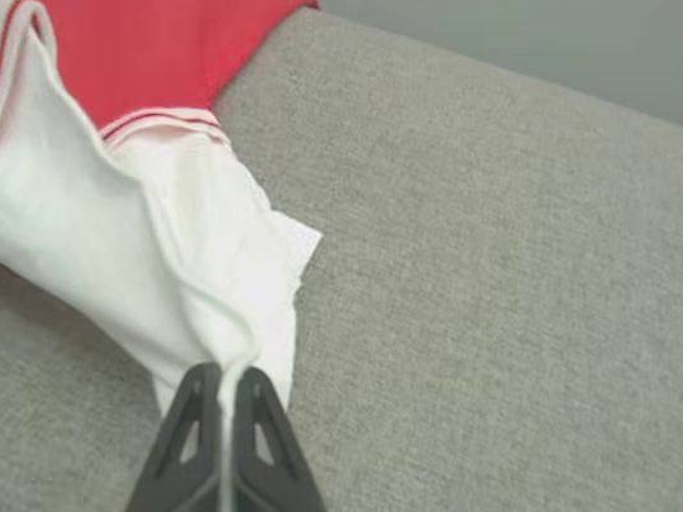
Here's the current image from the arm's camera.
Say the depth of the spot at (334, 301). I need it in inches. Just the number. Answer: 7.8
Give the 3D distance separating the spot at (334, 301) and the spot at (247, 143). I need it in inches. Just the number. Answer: 3.0
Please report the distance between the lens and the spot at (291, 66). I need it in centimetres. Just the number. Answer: 28.4
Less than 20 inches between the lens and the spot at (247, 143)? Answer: Yes.
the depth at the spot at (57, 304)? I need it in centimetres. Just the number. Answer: 17.1
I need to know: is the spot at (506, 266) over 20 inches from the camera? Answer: No.
